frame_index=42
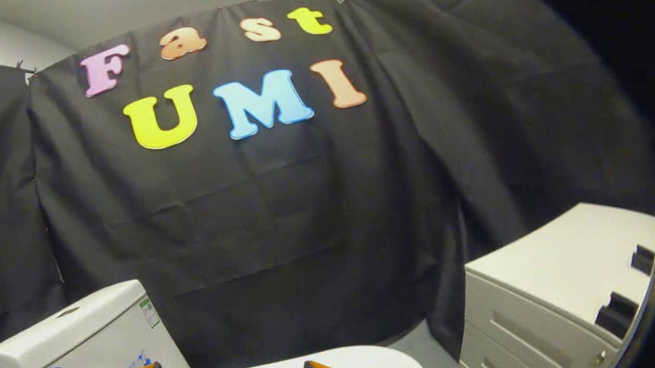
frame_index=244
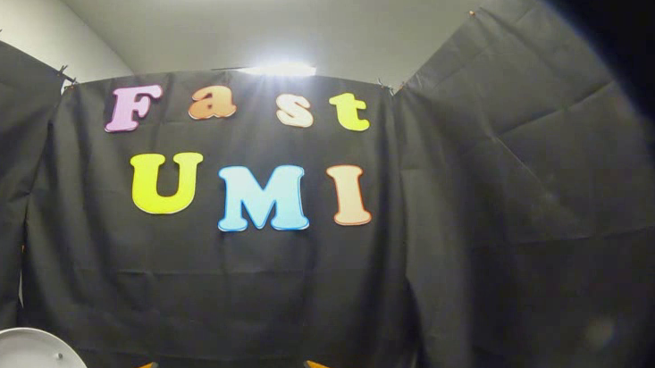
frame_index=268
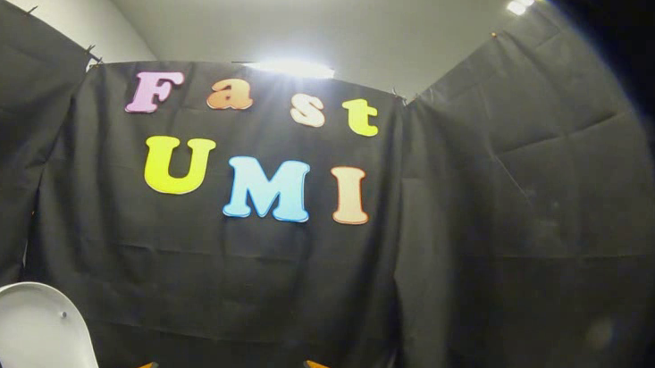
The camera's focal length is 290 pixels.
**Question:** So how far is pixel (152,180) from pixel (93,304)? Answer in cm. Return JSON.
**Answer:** {"result_cm": 67.8}

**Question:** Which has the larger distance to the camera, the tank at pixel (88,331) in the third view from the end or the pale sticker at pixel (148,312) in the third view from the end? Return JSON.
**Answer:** {"result": "pale sticker"}

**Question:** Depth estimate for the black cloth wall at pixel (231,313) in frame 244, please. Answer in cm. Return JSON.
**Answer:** {"result_cm": 91.5}

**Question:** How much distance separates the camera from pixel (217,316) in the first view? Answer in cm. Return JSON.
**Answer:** {"result_cm": 100.0}

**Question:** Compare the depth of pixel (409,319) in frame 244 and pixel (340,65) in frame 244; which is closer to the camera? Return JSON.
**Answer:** {"result": "pixel (409,319) in frame 244"}

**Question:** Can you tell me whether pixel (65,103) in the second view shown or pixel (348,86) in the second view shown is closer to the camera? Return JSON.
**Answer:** {"result": "pixel (65,103) in the second view shown"}

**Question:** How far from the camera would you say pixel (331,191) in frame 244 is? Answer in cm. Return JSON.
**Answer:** {"result_cm": 118.3}

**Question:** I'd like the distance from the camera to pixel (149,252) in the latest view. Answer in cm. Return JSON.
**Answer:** {"result_cm": 95.6}

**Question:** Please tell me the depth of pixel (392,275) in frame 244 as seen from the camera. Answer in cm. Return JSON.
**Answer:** {"result_cm": 107.4}

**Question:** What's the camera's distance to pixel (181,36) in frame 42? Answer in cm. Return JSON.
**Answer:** {"result_cm": 109.0}

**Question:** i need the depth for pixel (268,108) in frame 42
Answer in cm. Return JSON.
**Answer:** {"result_cm": 113.5}

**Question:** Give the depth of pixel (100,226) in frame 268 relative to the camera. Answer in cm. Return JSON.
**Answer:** {"result_cm": 89.7}

